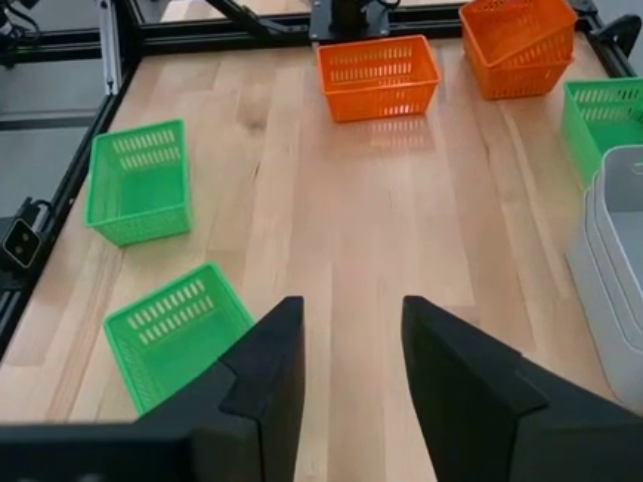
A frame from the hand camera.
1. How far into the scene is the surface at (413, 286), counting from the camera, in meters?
Maybe 0.492 meters.
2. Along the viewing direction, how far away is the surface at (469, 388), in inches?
It's about 3.0 inches away.
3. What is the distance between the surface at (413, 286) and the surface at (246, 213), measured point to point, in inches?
Around 8.4 inches, point to point.
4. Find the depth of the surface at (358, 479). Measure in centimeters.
I'd say 38.2 centimeters.
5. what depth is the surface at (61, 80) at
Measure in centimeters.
Roughly 217.7 centimeters from the viewpoint.
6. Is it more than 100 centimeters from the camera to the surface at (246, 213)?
no
